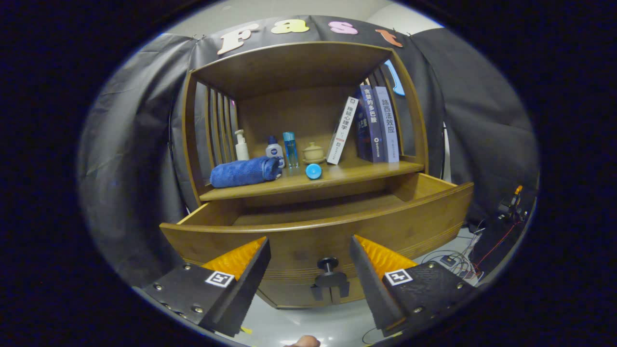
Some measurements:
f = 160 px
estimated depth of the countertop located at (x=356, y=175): 0.30 m
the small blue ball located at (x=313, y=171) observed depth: 0.31 m
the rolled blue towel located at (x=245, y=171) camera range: 0.34 m
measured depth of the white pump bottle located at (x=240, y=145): 0.51 m
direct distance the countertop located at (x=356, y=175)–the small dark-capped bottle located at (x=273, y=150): 0.35 m
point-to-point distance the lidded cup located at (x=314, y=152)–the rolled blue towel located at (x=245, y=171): 0.26 m
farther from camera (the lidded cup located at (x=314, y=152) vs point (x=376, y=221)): The lidded cup located at (x=314, y=152)
